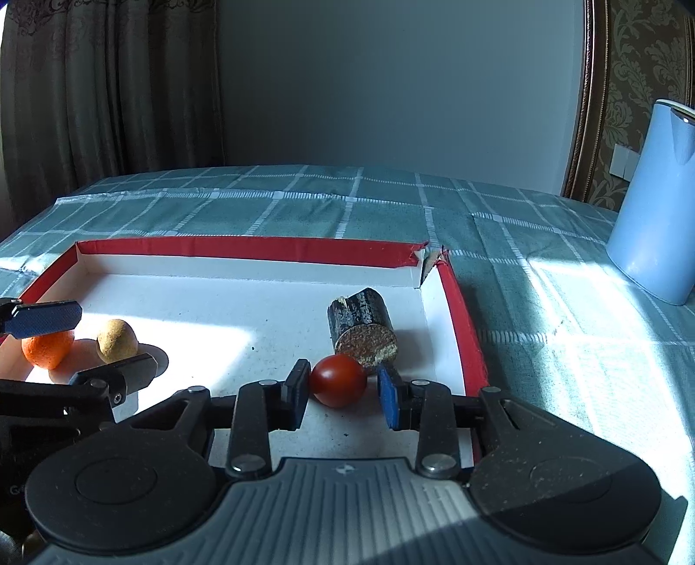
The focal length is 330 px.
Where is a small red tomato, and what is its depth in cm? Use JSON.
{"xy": [339, 379], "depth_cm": 12.9}
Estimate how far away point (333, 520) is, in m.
0.043
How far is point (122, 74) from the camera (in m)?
0.629
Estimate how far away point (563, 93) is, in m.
0.629
